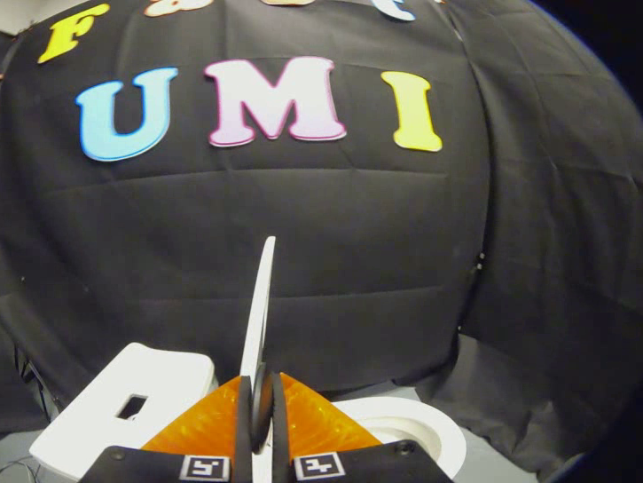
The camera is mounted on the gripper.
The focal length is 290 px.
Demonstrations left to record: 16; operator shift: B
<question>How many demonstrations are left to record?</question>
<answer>16 demonstrations</answer>
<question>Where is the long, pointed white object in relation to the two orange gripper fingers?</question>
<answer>It stands up between the two orange gripper fingers.</answer>
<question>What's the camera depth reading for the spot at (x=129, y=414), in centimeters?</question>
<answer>25.9cm</answer>
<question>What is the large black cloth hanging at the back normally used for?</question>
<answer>It is used as a backdrop to cover what is behind it.</answer>
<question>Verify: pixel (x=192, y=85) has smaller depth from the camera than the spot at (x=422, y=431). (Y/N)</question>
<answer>N</answer>
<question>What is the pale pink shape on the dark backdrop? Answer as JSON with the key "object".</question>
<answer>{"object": "letter M"}</answer>
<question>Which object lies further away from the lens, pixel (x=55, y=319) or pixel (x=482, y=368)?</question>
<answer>Pixel (x=482, y=368)</answer>
